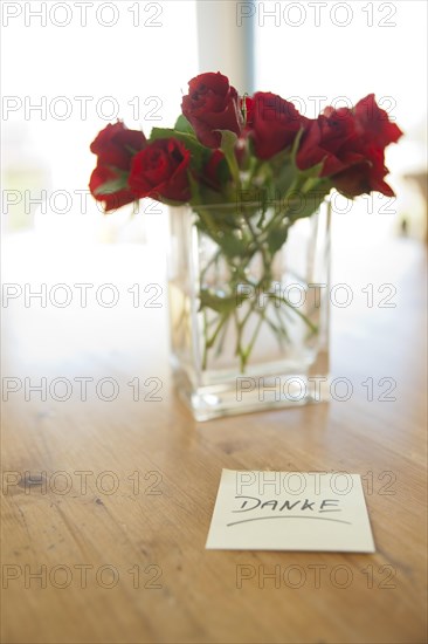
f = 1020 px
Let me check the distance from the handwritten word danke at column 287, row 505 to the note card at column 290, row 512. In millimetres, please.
7 mm.
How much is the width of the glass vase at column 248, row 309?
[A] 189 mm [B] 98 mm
B
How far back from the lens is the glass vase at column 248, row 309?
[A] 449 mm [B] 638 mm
B
